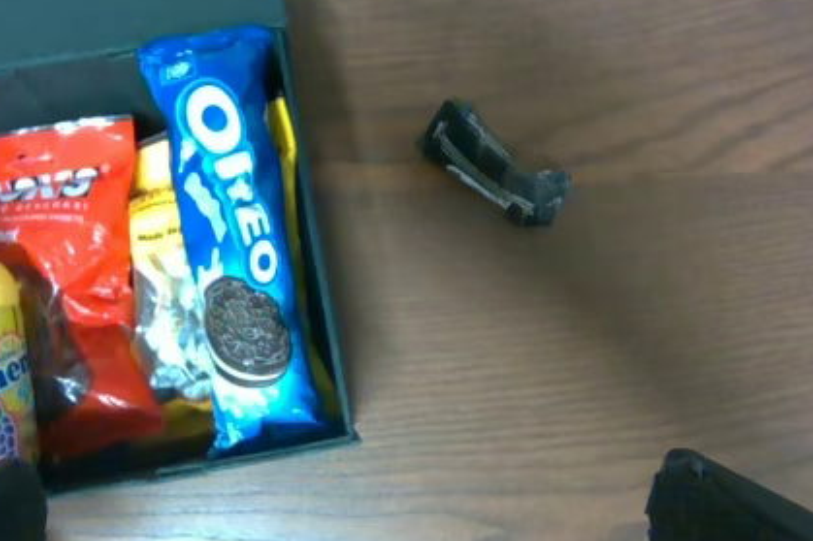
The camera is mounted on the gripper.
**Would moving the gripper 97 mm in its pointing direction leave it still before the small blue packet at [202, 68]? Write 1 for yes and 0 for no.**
1

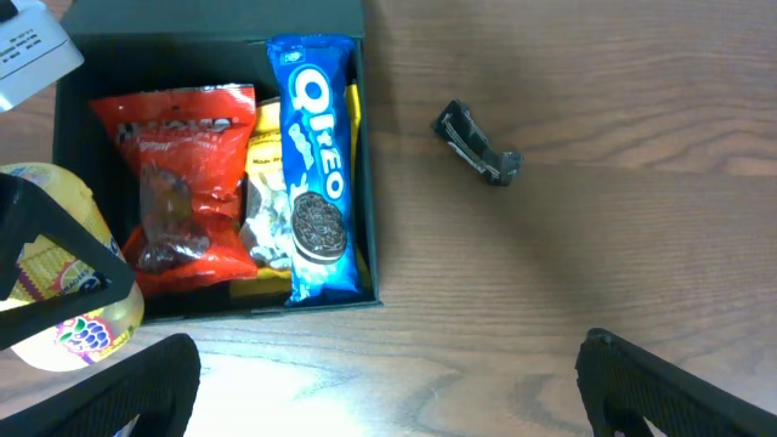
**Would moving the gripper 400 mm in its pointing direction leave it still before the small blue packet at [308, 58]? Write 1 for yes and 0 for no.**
0

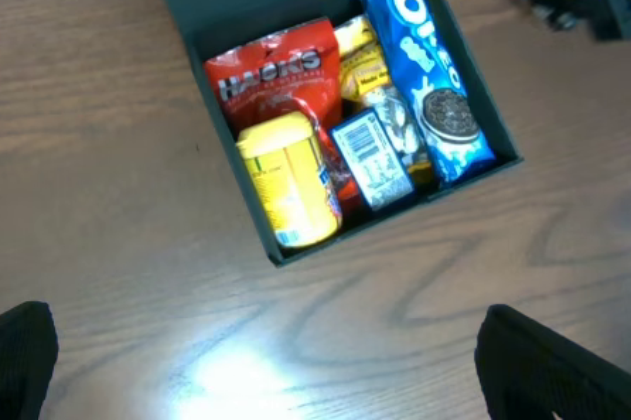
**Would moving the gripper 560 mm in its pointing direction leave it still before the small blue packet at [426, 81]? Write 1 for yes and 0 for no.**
0

